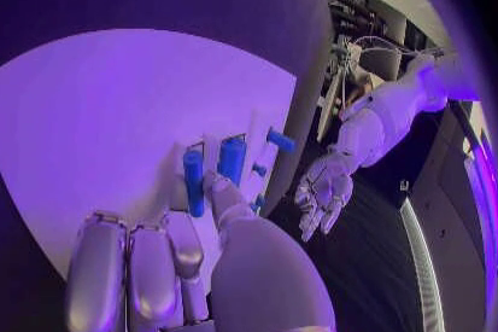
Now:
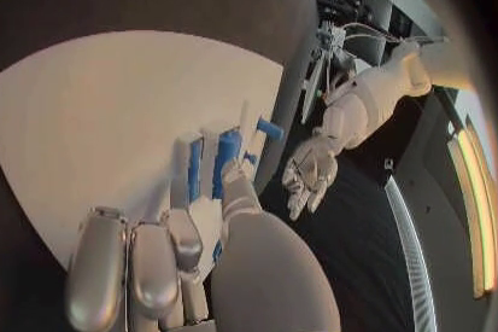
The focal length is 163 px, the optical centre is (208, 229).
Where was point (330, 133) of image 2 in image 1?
[346, 150]
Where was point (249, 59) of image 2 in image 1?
[258, 66]
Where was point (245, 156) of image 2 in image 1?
[253, 168]
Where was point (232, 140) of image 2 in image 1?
[236, 148]
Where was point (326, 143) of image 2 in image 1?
[341, 160]
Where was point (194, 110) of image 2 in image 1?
[195, 114]
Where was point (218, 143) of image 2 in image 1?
[220, 149]
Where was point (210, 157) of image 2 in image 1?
[212, 164]
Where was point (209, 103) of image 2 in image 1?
[212, 107]
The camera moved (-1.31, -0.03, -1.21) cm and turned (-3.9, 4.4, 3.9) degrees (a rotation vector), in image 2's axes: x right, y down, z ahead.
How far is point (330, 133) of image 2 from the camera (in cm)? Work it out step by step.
In image 1: (346, 150)
Lens distortion: too large to triangulate
Depth ≈ 29.3 cm
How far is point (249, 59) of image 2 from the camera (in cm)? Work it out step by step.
In image 1: (258, 66)
Lens distortion: too large to triangulate
Depth ≈ 15.2 cm
